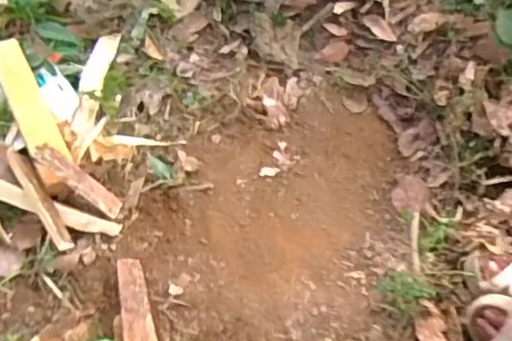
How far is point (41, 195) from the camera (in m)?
1.054
